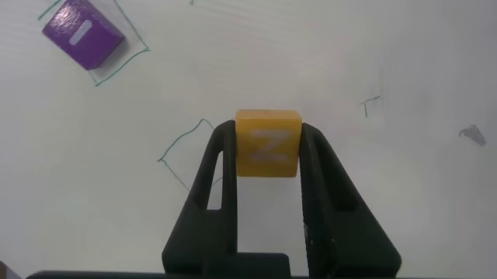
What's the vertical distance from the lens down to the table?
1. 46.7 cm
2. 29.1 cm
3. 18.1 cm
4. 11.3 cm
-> 3
